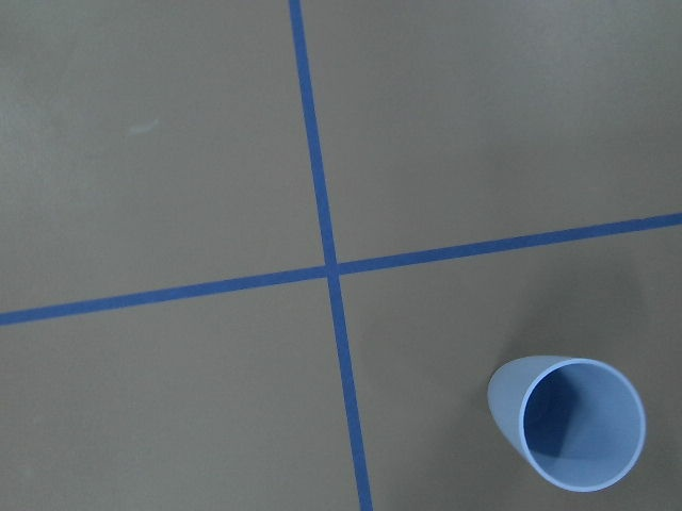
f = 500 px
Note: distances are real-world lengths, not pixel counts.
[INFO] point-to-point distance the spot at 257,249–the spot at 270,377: 10.6 cm
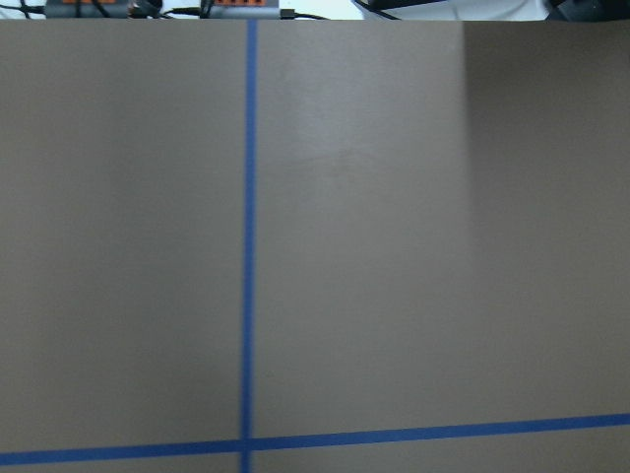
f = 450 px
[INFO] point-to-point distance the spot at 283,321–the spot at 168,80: 25.4 cm
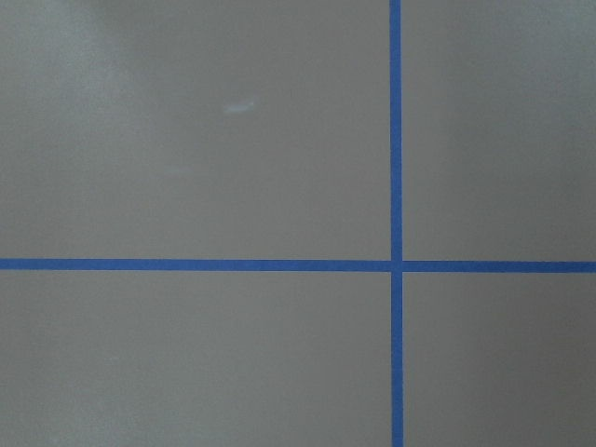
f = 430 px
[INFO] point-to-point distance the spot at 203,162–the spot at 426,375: 27.5 cm
